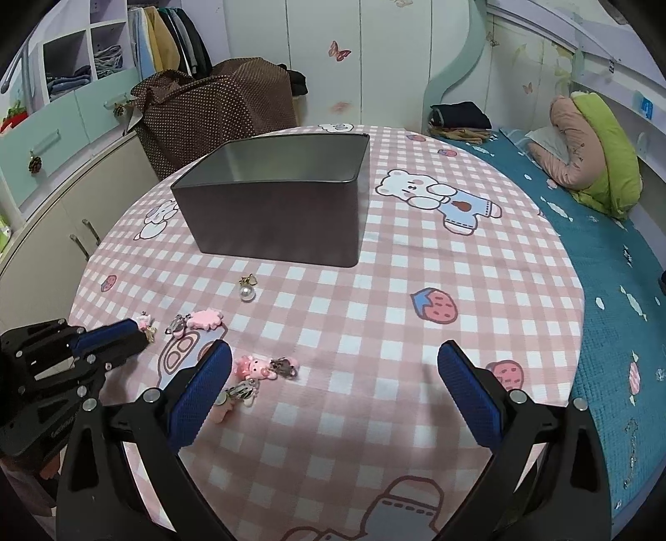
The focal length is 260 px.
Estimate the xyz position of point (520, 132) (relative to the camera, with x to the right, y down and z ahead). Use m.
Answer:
(1.182, -0.871, 1.123)

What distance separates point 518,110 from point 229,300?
6.267ft

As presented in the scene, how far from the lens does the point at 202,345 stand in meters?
0.148

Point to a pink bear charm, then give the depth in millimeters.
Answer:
[255, 368], 132 millimeters

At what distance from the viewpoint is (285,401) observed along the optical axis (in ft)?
0.404

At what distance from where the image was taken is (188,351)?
5.72 inches

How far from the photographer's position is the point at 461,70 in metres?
1.001

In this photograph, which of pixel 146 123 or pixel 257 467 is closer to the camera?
pixel 257 467

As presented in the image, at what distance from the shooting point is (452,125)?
107.0 centimetres

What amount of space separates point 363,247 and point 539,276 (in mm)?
154

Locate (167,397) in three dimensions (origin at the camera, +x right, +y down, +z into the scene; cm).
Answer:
(-5.4, 4.1, 6.3)

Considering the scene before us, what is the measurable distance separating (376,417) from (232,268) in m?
0.150

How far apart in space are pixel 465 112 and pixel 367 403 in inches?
57.80

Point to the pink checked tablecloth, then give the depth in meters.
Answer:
(416, 291), 0.166 meters

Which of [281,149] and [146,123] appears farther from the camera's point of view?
[146,123]

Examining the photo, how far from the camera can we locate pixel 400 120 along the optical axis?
1325mm

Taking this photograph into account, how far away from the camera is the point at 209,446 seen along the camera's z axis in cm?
10.3

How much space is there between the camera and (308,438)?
10.9 centimetres

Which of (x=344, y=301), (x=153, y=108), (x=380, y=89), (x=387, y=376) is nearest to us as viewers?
(x=387, y=376)

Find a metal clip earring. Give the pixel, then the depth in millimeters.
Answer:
[240,391], 125 millimeters
